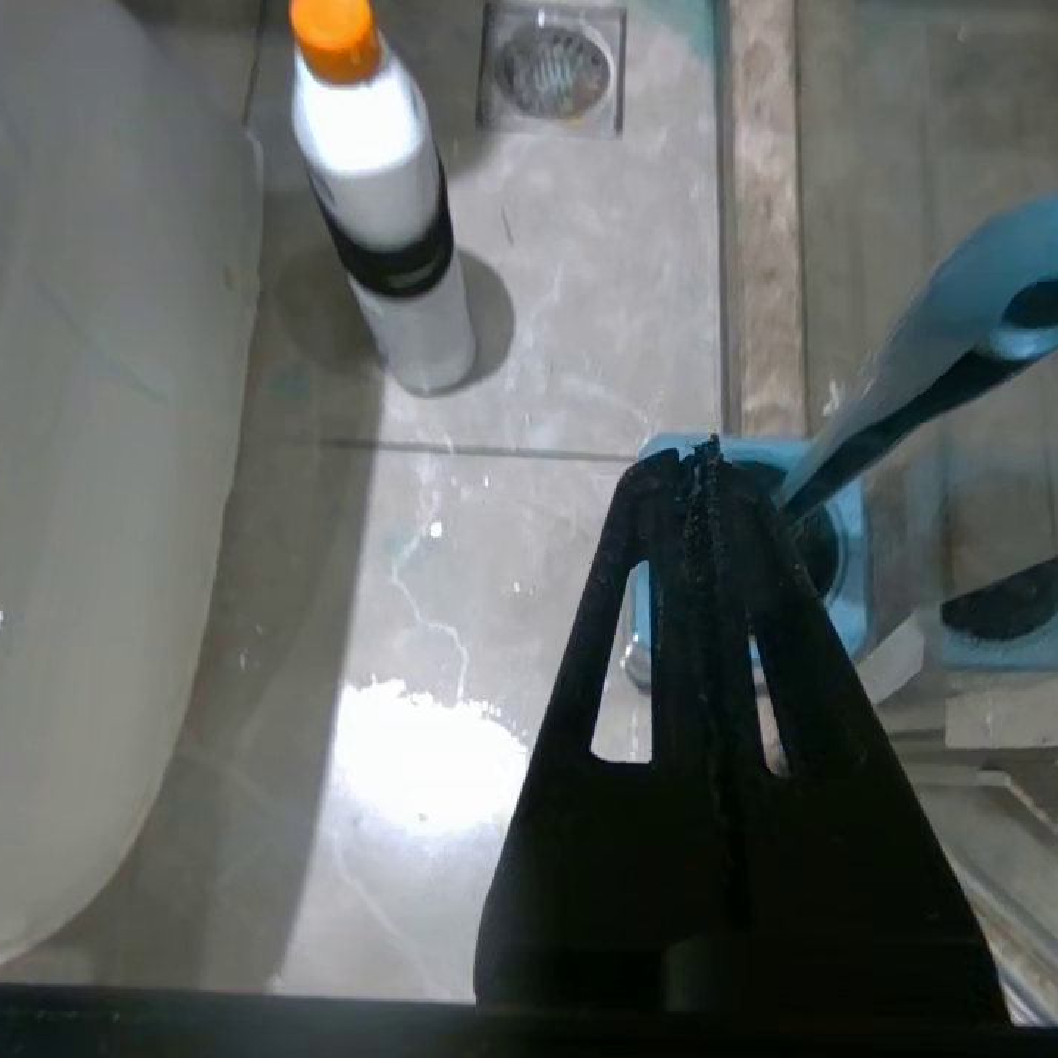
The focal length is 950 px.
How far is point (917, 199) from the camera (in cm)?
64.9
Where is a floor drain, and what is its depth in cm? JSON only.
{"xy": [554, 46], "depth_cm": 67.9}
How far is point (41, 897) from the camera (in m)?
0.462
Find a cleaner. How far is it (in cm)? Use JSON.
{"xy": [359, 112], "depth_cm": 38.1}
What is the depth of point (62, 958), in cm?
52.9
